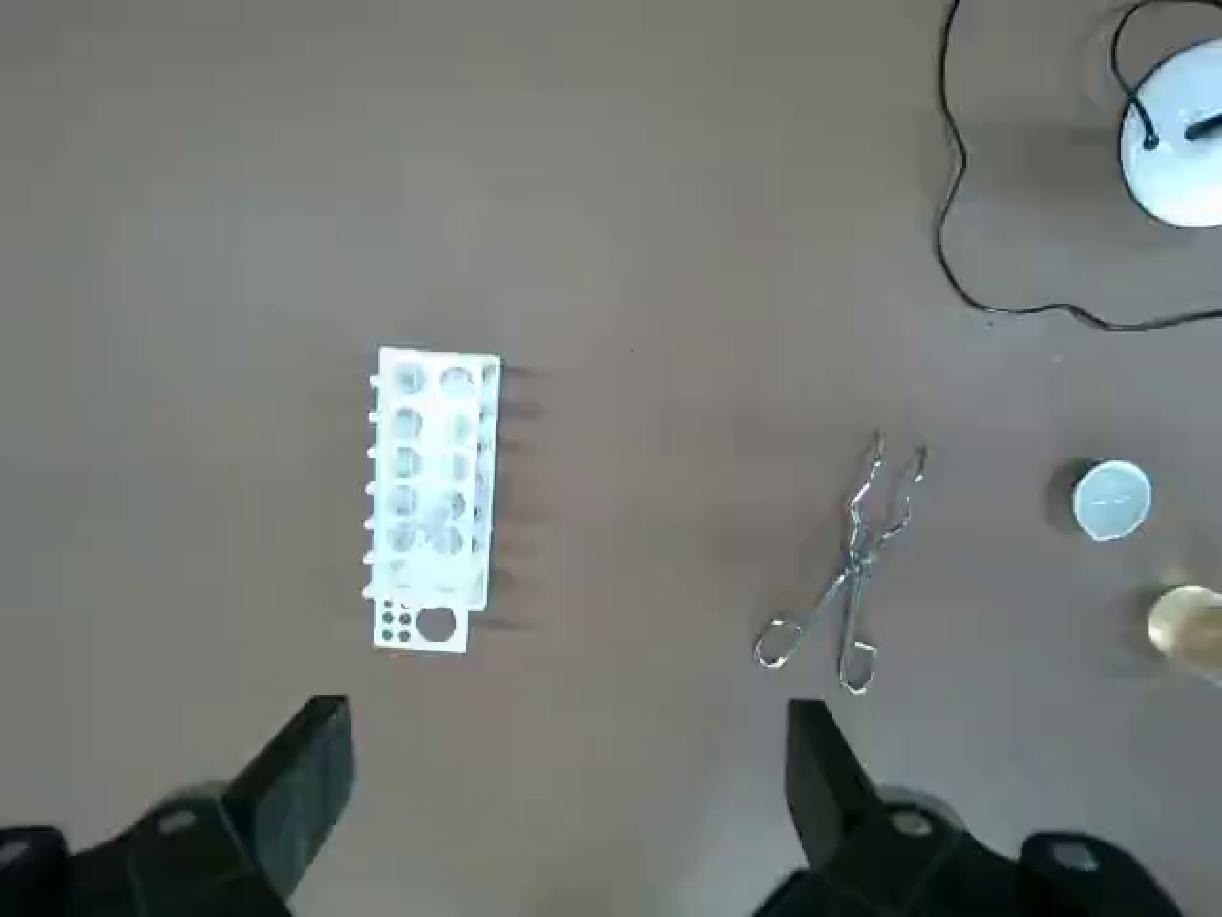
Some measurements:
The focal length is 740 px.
Operator: Give me a length estimate for the white test-tube rack. [m] No need to be exact. Digits only.
Robot: 0.22
Operator: camera to the white test-tube rack distance pls
[m] No need to be exact. Digits only.
Robot: 0.54
